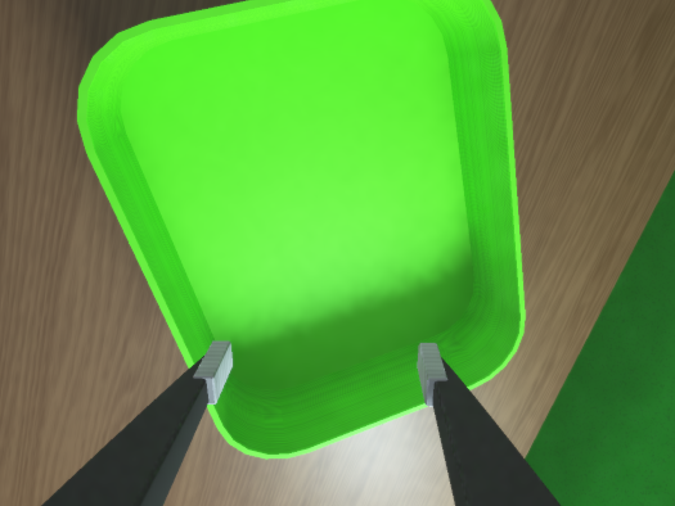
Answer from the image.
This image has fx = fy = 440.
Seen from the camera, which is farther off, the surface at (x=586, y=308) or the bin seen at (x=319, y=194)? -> the surface at (x=586, y=308)
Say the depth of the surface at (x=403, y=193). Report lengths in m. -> approx. 0.345 m
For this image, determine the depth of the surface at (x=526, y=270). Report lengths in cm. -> approx. 40.5 cm
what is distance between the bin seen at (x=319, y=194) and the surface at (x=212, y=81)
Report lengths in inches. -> approx. 4.2 in
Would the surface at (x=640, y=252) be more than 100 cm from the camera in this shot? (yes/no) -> no
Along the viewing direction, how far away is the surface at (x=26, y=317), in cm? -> approx. 32.3 cm
